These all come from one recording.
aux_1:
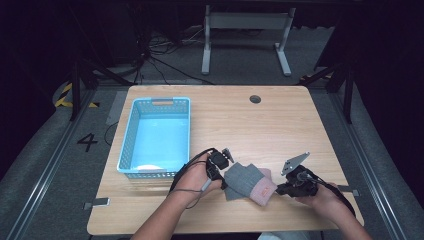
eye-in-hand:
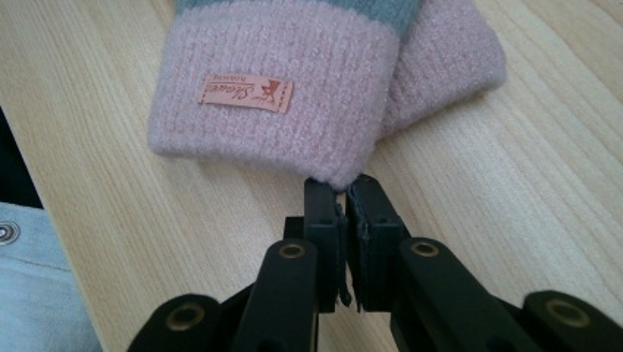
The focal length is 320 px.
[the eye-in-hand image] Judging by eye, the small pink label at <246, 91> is 4.2in from the camera.
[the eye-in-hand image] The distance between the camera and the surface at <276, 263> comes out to 2.6in.
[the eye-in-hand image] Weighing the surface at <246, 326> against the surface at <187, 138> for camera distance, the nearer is the surface at <246, 326>.
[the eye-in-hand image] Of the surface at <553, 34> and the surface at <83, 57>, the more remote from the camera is the surface at <83, 57>.
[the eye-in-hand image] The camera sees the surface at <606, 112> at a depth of 4.5in.
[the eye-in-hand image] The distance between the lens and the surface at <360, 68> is 4.1in.
